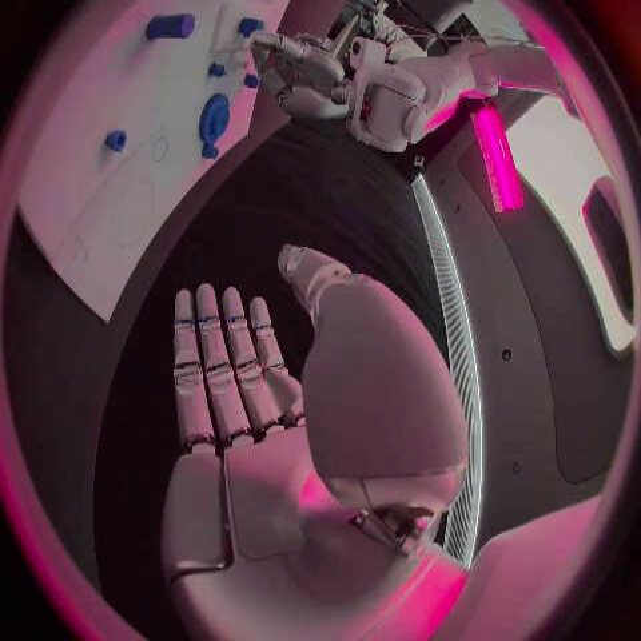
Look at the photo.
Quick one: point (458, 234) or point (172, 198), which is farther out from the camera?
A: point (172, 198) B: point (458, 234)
B
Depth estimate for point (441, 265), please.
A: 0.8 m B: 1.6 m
B
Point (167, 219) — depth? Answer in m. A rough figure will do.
0.2 m
